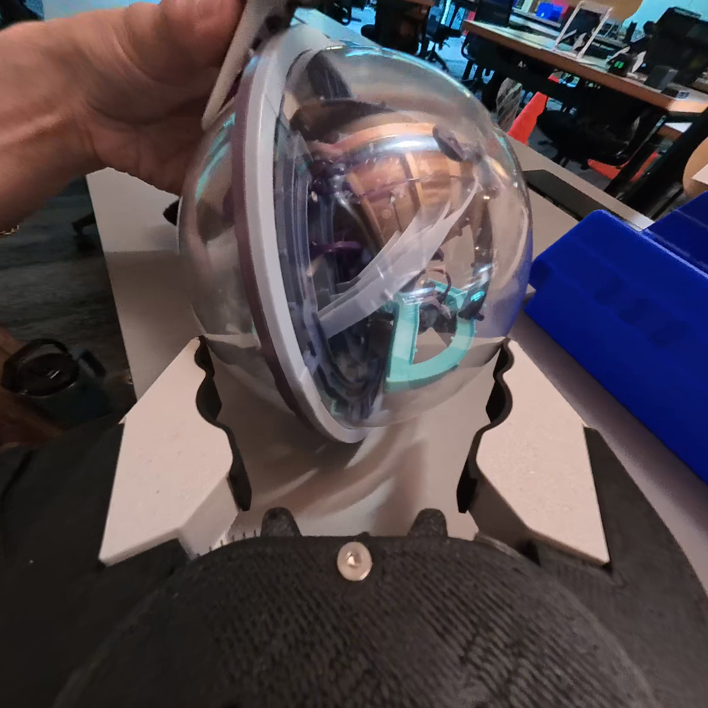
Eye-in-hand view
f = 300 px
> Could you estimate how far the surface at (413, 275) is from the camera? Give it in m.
Approx. 0.089 m.
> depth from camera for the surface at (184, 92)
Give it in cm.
Approx. 14.9 cm.
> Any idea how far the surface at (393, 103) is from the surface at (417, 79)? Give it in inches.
Approx. 0.6 in.
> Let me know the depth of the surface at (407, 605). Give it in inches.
Approx. 1.8 in.
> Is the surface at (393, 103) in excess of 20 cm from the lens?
No.
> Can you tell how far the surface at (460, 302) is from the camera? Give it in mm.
Approx. 98 mm.
